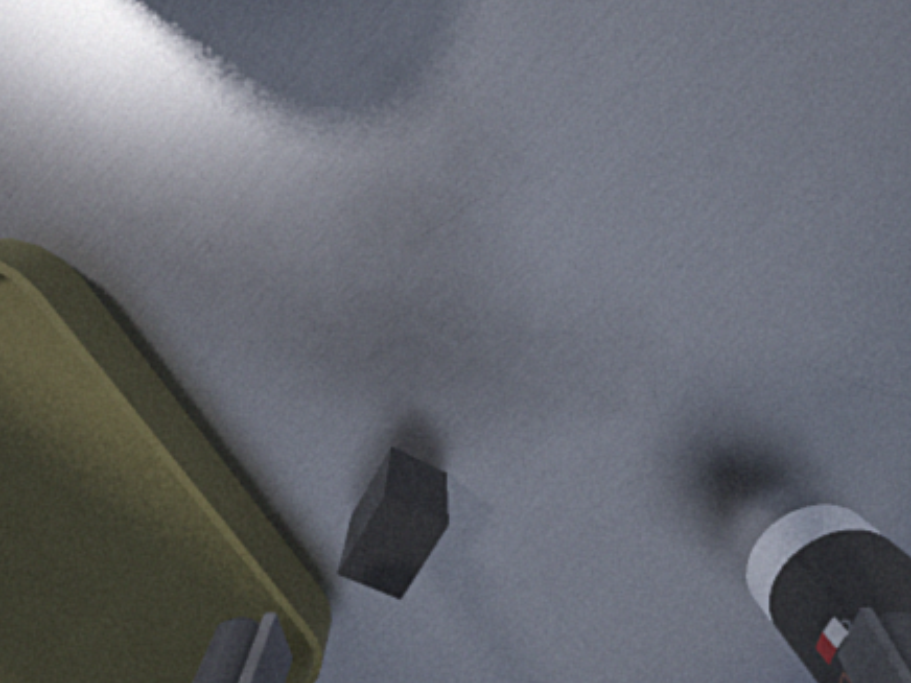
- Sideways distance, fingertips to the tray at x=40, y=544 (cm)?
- left 15.0 cm
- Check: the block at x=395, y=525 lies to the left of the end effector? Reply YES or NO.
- YES
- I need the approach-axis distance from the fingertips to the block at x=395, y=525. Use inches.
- approx. 1.6 in
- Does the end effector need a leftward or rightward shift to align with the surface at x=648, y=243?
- right
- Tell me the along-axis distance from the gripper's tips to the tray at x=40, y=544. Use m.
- approx. 0.051 m
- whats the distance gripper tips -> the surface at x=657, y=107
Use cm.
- approx. 13.2 cm
